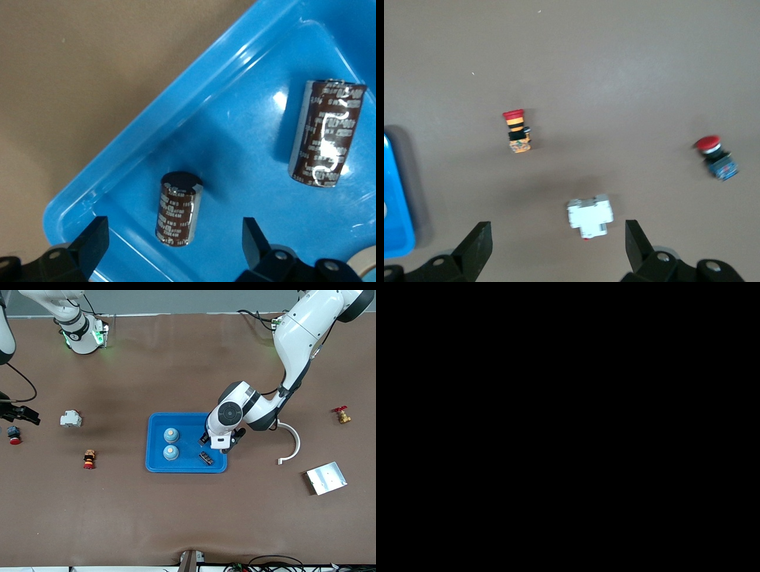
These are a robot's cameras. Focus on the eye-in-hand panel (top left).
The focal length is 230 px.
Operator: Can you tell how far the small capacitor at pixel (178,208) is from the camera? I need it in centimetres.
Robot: about 15.0 centimetres
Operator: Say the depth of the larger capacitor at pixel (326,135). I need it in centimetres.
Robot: about 12.7 centimetres
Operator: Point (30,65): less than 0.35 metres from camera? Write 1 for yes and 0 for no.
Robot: 1
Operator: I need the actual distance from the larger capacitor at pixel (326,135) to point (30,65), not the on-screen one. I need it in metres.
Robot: about 0.195 metres
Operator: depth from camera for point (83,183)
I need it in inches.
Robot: about 5.9 inches
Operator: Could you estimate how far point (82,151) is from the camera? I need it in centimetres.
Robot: about 17.5 centimetres
